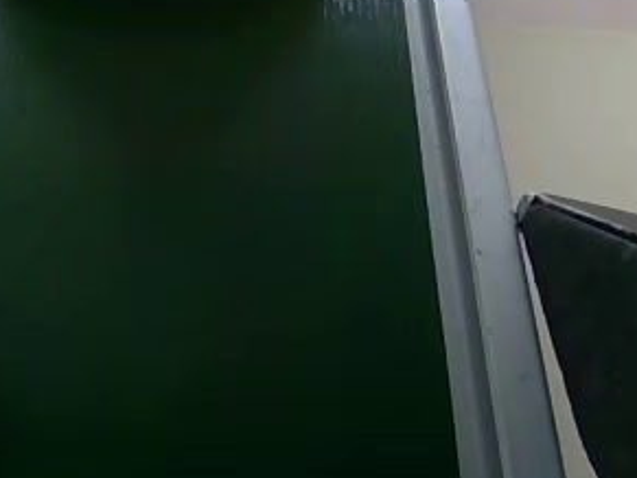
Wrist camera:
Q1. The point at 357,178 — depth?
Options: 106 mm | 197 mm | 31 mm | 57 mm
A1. 106 mm

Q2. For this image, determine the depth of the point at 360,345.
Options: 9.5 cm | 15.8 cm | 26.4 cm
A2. 9.5 cm

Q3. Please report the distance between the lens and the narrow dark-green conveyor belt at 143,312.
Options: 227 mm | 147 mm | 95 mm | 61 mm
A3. 95 mm

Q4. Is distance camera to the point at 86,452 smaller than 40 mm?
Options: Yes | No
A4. No

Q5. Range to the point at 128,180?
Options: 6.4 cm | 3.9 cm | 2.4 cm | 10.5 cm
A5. 10.5 cm

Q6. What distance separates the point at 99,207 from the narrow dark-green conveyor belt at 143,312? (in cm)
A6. 1.6 cm

